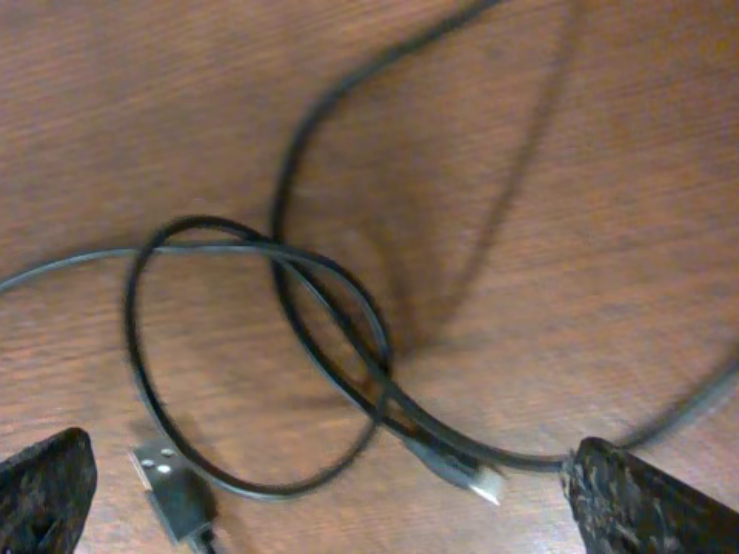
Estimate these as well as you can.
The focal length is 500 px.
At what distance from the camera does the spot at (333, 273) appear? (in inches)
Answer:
5.5 inches
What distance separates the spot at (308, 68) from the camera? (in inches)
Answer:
5.8 inches
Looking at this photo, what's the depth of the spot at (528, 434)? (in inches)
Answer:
5.6 inches
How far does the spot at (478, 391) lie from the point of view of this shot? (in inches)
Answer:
5.7 inches
